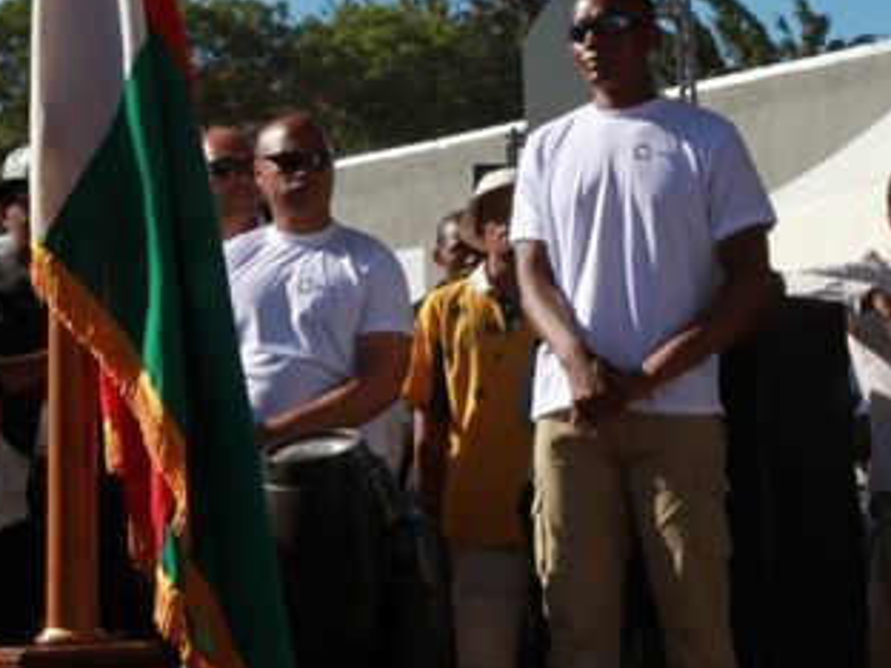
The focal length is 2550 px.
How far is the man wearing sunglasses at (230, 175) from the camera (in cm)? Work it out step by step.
Opposite edges: (222, 124), (241, 235)
Real size ≈ 36.3 cm
Size in pixels = sqrt((241 - 222)^2 + (235 - 124)^2) = 113 px
Distance = focal length * real size / size in pixels = 2550 * 36.3 / 113 = 819.2 cm
